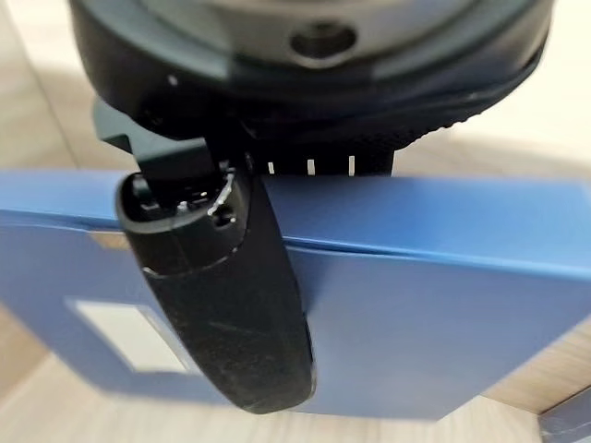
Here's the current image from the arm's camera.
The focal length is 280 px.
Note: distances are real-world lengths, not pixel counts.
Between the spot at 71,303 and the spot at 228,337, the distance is 4.7 in.
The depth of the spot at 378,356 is 5.1 in.
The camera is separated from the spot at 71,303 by 5.8 in.
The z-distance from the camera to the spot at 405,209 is 3.7 in.
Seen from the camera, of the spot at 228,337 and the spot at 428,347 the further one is the spot at 428,347.
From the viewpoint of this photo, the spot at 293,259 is 3.5 in away.
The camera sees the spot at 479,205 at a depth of 3.7 in.
